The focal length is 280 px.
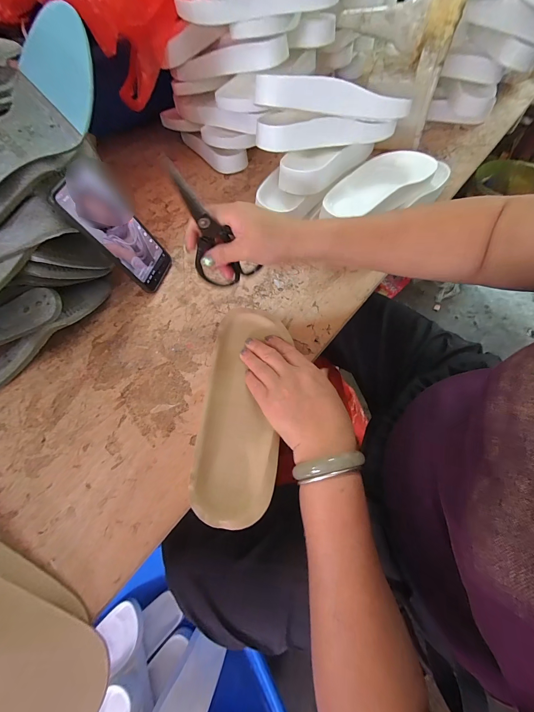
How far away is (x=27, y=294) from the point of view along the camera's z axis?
0.38m

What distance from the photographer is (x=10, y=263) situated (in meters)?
0.34

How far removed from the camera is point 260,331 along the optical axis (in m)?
0.37

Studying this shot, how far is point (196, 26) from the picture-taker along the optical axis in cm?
43.4

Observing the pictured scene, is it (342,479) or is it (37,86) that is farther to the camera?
(37,86)

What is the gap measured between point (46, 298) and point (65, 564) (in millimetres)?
312

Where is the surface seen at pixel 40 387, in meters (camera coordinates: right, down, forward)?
(-0.301, 0.042, 0.378)

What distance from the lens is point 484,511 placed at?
17.4 centimetres

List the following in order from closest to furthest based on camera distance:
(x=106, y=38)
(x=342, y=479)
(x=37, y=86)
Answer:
(x=342, y=479), (x=37, y=86), (x=106, y=38)

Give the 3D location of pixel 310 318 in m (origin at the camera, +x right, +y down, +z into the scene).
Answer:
(0.062, -0.053, 0.406)

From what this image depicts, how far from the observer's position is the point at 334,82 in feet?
1.28

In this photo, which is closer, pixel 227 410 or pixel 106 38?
pixel 227 410

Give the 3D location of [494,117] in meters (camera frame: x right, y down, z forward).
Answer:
(0.502, -0.524, 0.626)

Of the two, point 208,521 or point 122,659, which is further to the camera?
point 122,659

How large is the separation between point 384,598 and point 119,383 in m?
0.36

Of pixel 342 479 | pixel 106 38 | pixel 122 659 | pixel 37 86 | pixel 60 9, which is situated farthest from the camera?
pixel 122 659

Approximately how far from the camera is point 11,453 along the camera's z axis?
339 millimetres

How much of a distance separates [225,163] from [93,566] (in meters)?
0.67

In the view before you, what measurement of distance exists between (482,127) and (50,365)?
944 millimetres

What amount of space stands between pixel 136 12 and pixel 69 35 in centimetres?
20.9

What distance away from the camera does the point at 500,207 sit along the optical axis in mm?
303

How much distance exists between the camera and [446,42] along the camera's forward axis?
1.434 feet

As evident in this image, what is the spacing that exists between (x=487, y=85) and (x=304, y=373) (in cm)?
72.1
